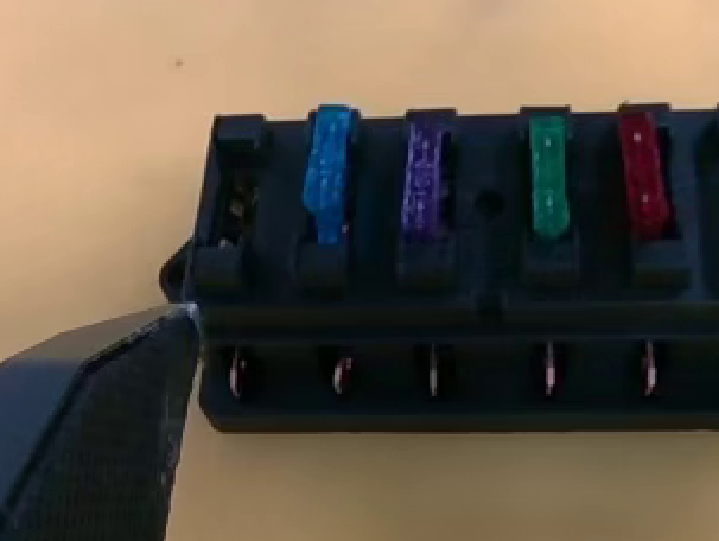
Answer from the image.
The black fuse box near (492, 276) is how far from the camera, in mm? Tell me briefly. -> Roughly 129 mm.
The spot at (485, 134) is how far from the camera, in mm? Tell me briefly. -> Roughly 139 mm.
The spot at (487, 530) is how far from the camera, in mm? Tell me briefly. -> Roughly 136 mm.
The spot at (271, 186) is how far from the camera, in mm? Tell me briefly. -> Roughly 141 mm.
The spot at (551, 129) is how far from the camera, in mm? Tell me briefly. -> Roughly 130 mm.
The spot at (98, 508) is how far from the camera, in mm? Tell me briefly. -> Roughly 75 mm.
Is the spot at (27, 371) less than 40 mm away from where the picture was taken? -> No.
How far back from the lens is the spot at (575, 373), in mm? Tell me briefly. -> Estimated at 138 mm.
